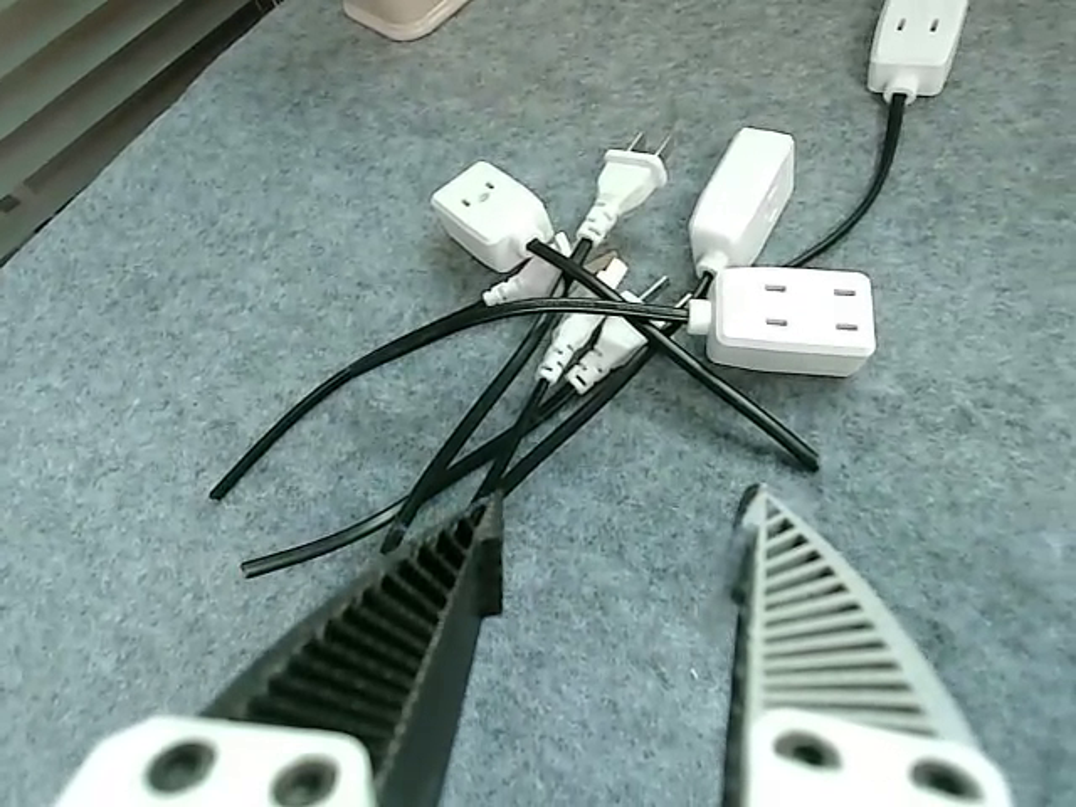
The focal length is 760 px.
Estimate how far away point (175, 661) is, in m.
0.259
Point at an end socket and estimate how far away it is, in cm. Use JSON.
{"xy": [917, 34], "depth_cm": 32.1}
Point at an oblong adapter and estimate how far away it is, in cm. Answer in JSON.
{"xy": [740, 184], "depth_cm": 28.4}
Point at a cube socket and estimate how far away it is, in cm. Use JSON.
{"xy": [490, 209], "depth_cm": 29.8}
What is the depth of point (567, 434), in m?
0.259
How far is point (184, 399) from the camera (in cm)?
32.2
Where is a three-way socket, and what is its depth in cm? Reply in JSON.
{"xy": [789, 321], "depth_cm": 24.8}
